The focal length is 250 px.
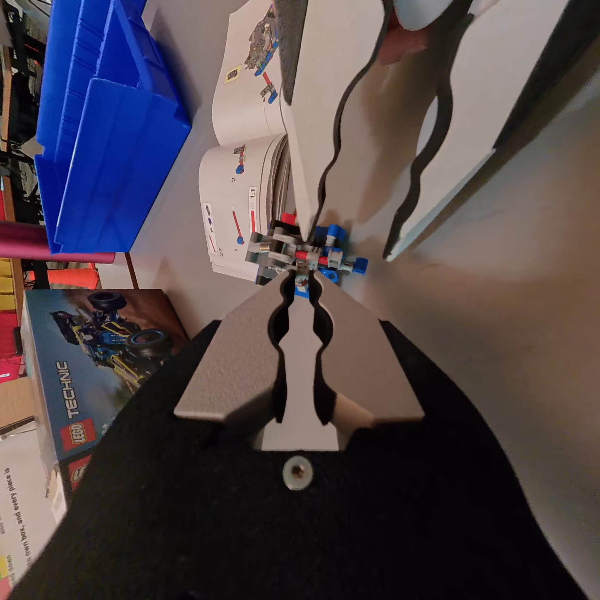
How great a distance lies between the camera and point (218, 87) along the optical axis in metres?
0.261

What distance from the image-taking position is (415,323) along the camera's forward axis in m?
0.165

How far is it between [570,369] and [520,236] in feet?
0.229

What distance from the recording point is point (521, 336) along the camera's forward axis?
133mm

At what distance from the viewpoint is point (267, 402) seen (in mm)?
69

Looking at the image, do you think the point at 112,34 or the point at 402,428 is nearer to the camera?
the point at 402,428

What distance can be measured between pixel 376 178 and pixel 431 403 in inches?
6.25

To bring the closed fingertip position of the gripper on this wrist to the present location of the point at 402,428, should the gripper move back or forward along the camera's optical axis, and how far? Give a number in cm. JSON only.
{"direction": "back", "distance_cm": 9.1}

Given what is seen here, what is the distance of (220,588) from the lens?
37 mm

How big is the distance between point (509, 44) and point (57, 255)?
0.616 m

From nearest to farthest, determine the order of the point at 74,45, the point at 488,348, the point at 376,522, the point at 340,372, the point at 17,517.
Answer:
the point at 376,522 < the point at 340,372 < the point at 488,348 < the point at 17,517 < the point at 74,45

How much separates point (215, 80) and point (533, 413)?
407mm

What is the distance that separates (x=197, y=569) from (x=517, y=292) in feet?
0.551

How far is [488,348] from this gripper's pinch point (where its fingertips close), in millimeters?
115

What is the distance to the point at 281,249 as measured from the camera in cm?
16.0

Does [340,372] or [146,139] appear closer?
[340,372]

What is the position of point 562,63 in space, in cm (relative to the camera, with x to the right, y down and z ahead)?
(8.2, -7.4, 7.9)

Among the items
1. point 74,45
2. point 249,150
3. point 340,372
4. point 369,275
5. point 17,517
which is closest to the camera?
point 340,372

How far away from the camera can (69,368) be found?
23.7 centimetres

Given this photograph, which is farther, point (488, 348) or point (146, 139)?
point (146, 139)

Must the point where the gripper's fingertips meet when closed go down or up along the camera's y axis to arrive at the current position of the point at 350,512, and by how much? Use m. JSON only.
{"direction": "down", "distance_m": 0.052}

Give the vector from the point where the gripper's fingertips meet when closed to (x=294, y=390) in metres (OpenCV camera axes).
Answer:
(-0.005, 0.097, 0.078)

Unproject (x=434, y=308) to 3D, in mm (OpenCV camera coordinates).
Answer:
(84, 6, 158)

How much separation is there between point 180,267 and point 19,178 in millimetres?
6980

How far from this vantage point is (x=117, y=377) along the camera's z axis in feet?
0.833

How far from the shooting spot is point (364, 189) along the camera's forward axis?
0.600ft

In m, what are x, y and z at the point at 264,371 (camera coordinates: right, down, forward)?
(-0.011, 0.022, 0.076)
